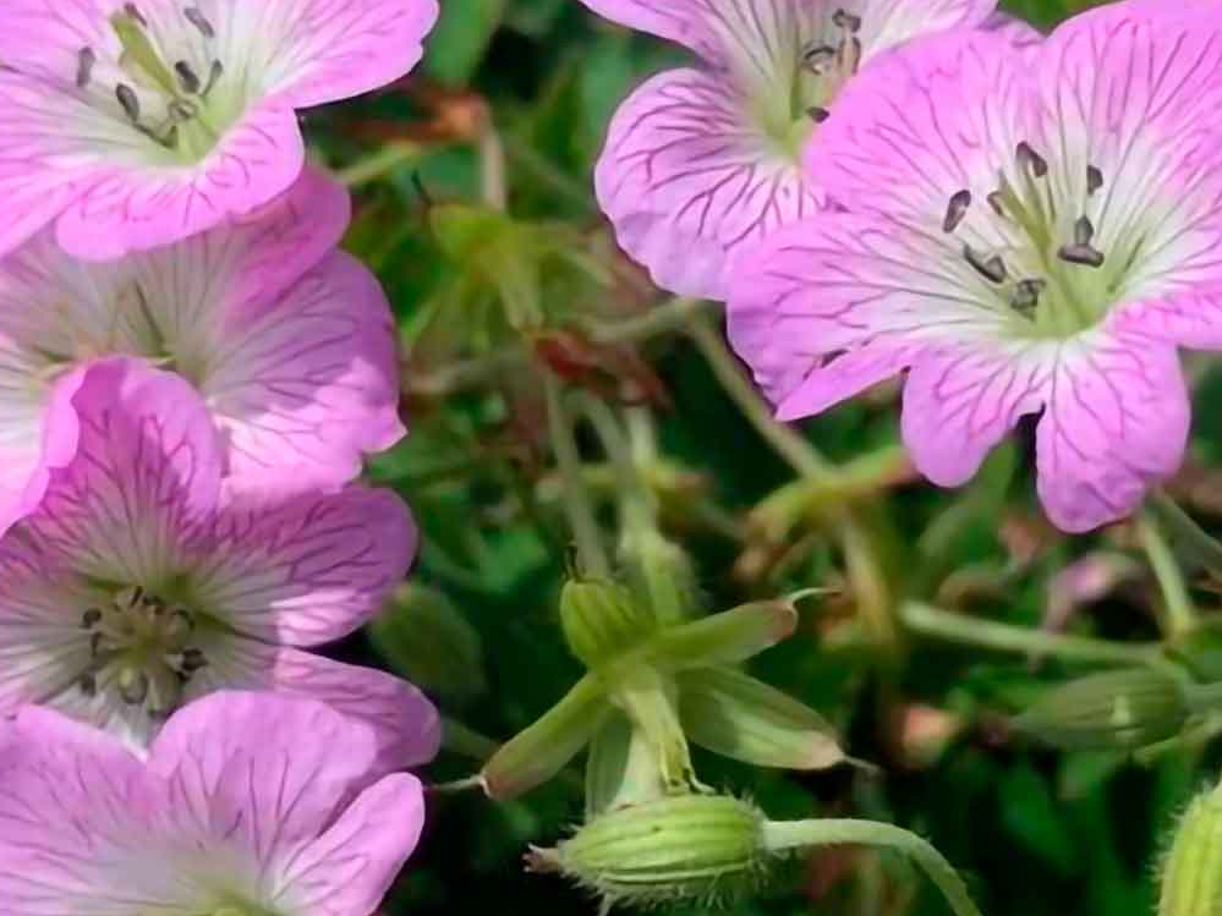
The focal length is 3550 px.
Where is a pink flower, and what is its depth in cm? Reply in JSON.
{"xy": [1048, 240], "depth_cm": 18.1}
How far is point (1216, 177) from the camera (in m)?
0.174
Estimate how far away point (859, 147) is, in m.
0.179
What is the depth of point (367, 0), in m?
0.187
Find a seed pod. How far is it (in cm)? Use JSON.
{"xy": [664, 851], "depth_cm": 17.2}
